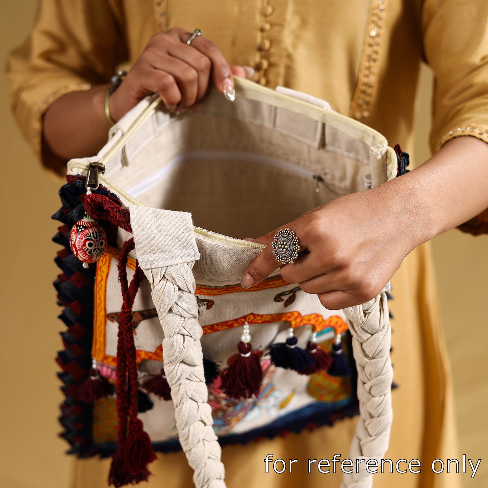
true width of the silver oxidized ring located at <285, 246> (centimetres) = 2.5
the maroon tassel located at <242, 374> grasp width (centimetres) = 3.3
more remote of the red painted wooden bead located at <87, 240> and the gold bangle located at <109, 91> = gold bangle
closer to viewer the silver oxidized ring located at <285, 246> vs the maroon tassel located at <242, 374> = silver oxidized ring
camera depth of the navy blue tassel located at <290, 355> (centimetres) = 66.5
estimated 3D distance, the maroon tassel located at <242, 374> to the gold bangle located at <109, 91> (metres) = 0.317
